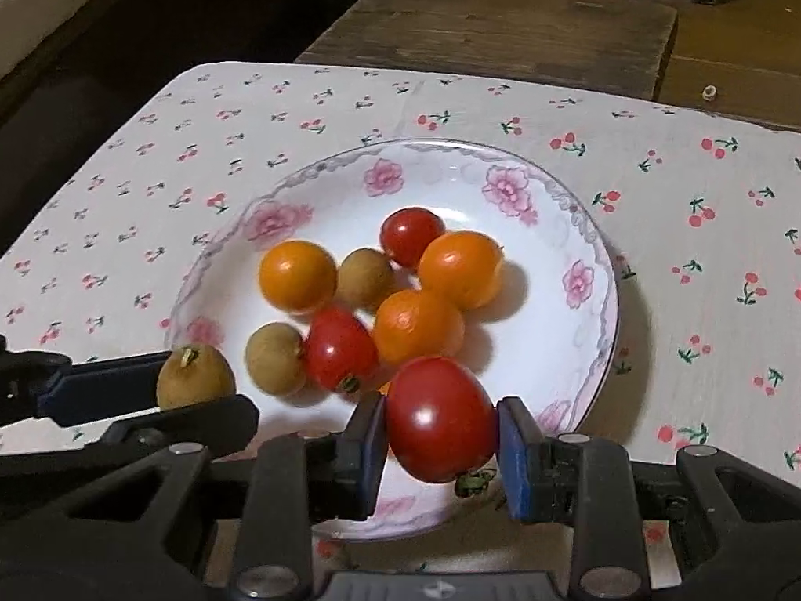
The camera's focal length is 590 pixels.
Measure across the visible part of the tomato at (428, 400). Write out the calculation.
Real span ≈ 3.2 cm
Endpoints: (409, 360), (465, 473)
Span in pixels = √((465 - 409)² + (473 - 360)²) = 126 px
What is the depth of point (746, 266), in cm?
24.1
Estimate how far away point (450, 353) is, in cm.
21.9
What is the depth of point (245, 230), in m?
0.273
